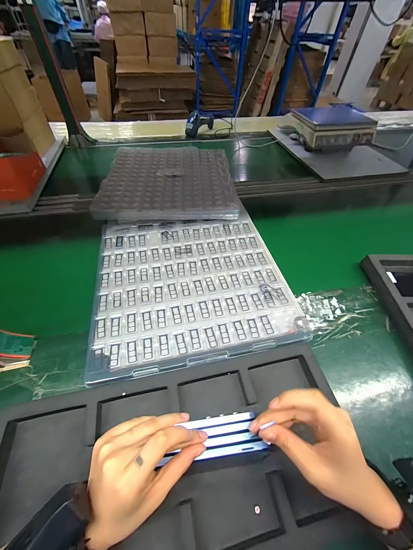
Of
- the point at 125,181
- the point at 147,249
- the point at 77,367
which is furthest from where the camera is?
the point at 125,181

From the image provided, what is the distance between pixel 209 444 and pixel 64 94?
1.172 m

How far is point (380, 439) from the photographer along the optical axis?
334mm

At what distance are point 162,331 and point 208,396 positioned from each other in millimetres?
132

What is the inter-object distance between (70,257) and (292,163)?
3.785ft

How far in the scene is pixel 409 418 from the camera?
0.352 m

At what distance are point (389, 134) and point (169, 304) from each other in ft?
5.080

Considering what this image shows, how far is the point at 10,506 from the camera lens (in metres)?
0.264

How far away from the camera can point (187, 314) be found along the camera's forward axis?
0.420 m

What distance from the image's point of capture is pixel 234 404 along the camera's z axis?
0.342m

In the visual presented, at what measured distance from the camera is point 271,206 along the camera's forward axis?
2.504 metres

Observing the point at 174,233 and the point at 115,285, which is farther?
the point at 174,233

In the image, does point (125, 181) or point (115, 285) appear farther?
point (125, 181)

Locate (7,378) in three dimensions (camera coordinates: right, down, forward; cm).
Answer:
(-33.8, 17.7, 36.8)

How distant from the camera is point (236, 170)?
3.902 ft

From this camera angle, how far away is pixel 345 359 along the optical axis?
40.4 centimetres

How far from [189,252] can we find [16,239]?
2.756ft

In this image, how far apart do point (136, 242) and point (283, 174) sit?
3.028 feet

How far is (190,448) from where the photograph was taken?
0.231m

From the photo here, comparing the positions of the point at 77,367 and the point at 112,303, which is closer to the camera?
the point at 77,367

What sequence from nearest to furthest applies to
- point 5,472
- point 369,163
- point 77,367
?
point 5,472 → point 77,367 → point 369,163

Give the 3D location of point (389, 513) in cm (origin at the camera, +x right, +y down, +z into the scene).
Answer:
(17.9, 23.2, 21.1)

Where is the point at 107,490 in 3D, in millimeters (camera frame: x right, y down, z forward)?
(-86, 188, 189)
